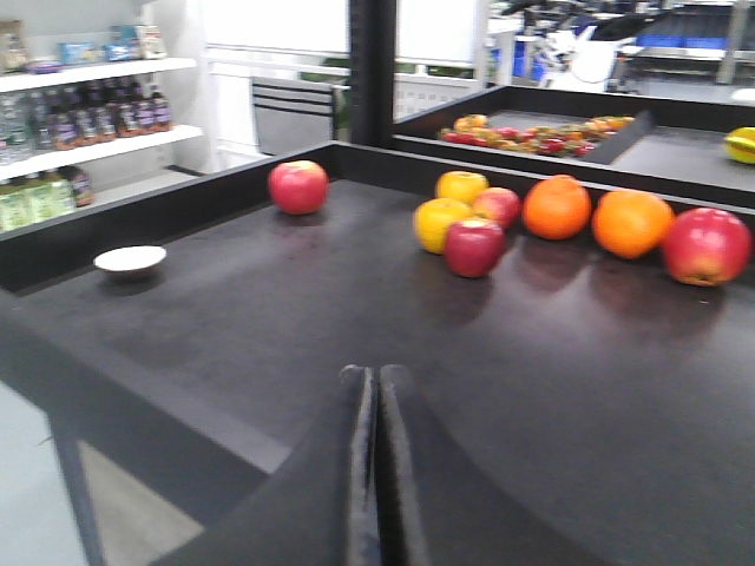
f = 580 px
Do you know how wide the round dark red apple near (476,241) is? In centimeters, please. Answer: About 7.6 cm.
Guess how far the round dark red apple near (476,241) is from the lens. In centimeters, please. Answer: The camera is 74.6 cm from the round dark red apple near (476,241).
